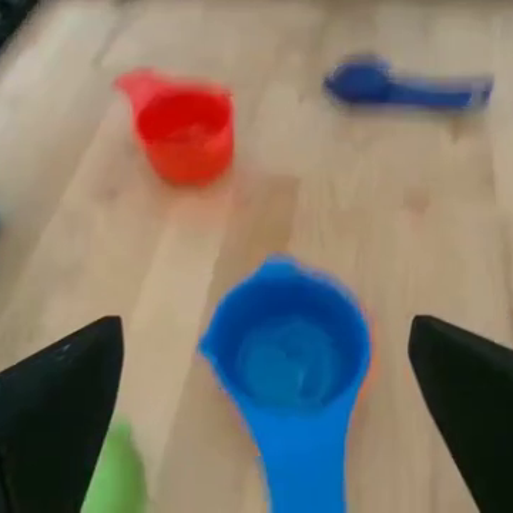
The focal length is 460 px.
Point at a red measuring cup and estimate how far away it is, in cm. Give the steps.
Pixel: (181, 109)
Edge pixels: (174, 80), (174, 183)
Span in pixels = 183 - 80 = 103 px
Real span ≈ 8.3 cm
Depth = focal length × real span / span in pixels = 460 × 8.3 / 103 = 37.1 cm
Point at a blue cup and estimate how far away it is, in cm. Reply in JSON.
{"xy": [285, 348], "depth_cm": 26.5}
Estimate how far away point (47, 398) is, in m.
0.071
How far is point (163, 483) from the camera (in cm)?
24.9
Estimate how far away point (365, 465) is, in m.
0.242
